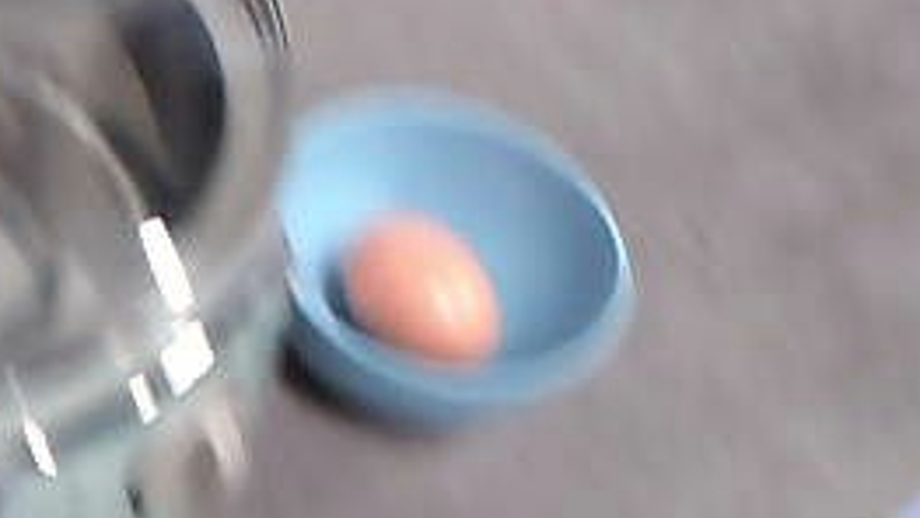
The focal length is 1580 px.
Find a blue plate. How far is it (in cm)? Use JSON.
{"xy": [379, 152], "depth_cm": 54.5}
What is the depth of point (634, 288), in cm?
56.8
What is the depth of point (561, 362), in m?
0.488
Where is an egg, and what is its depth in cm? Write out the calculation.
Pixel: (418, 292)
Opposite edges: (352, 252), (502, 327)
Size in the image = sqrt((502 - 352)**2 + (327 - 252)**2) = 168 px
Actual size ~ 5.5 cm
Distance from the camera = focal length * actual size / size in the image = 1580 * 5.5 / 168 = 51.7 cm
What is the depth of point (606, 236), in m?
0.518
